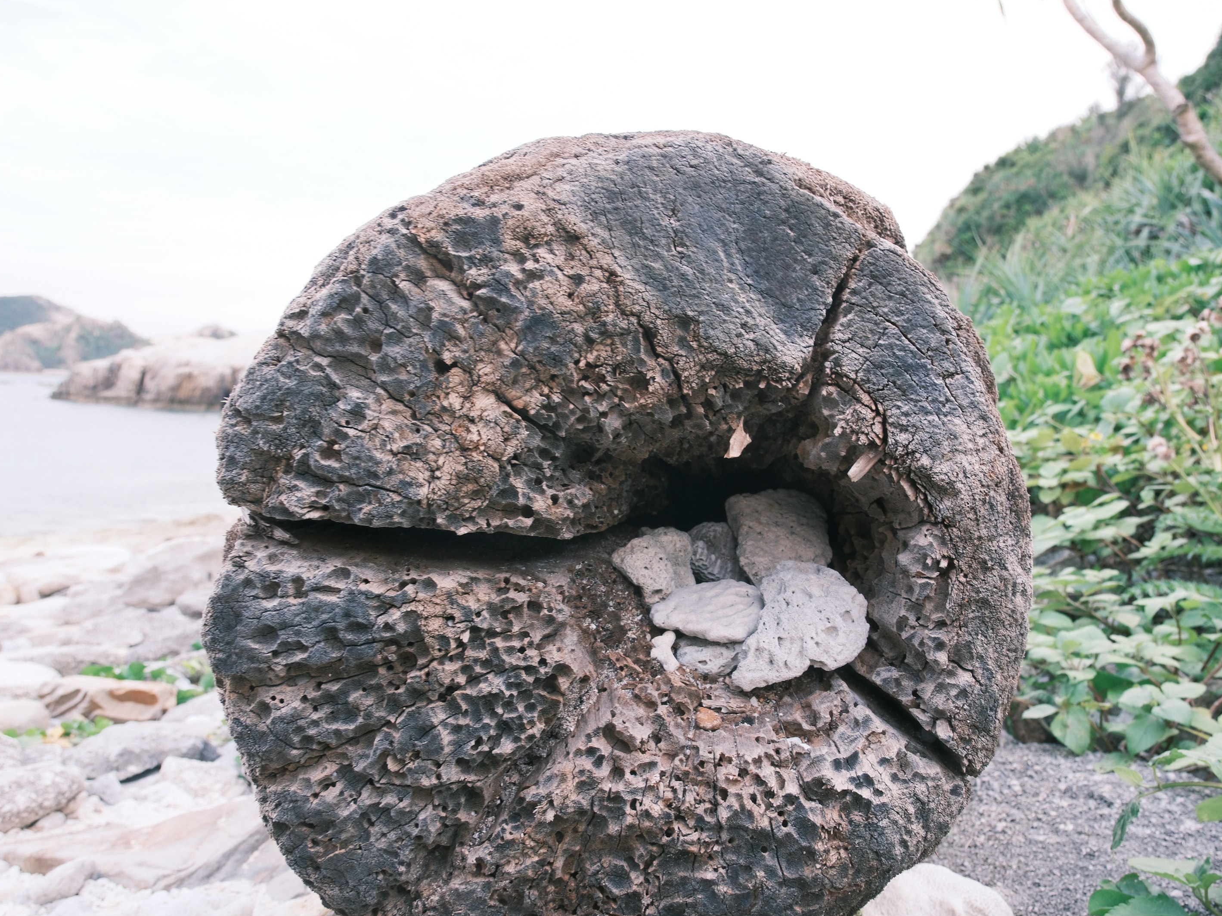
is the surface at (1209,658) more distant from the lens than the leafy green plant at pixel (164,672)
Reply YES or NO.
NO

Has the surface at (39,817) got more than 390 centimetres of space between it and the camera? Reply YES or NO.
NO

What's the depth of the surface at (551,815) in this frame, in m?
0.950

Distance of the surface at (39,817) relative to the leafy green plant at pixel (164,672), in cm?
75.2

